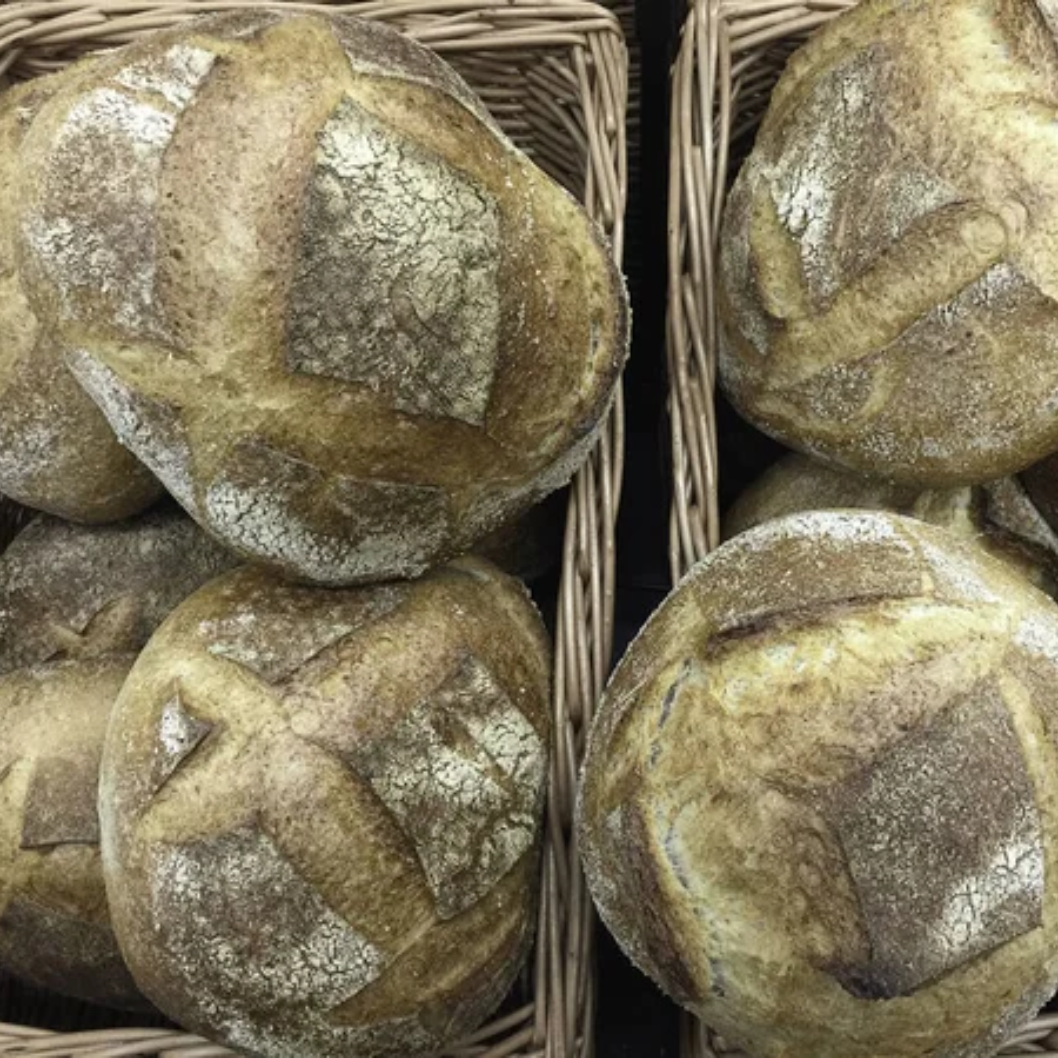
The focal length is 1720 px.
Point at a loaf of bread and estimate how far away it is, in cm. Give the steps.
Location: (316, 288)
Opposite edges: (57, 85), (565, 480)
Span in pixels = sqrt((565 - 57)^2 + (480 - 85)^2) = 643 px
Real span: about 25.9 cm
Depth = focal length * real span / span in pixels = 1720 * 25.9 / 643 = 69.3 cm
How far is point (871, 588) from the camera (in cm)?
70.0
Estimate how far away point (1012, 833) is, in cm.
67.2
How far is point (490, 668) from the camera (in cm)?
76.9
